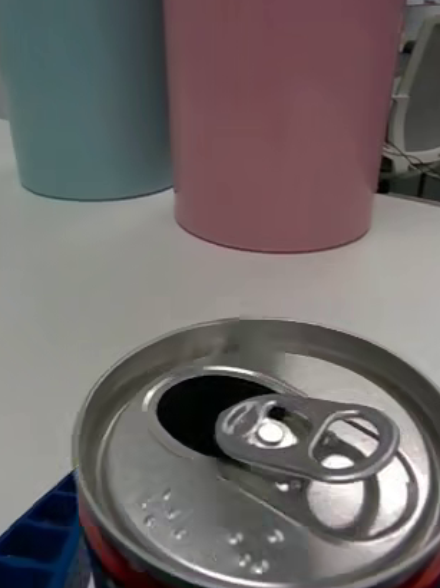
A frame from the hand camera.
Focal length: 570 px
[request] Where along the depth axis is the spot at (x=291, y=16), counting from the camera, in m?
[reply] 0.301
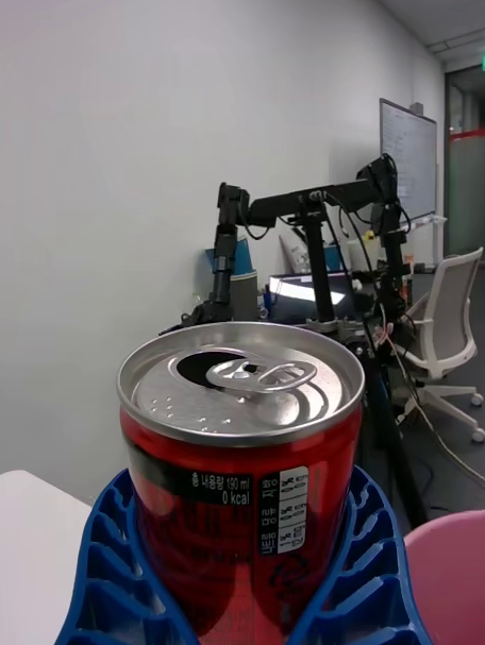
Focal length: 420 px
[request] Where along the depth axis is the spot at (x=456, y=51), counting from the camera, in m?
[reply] 5.252
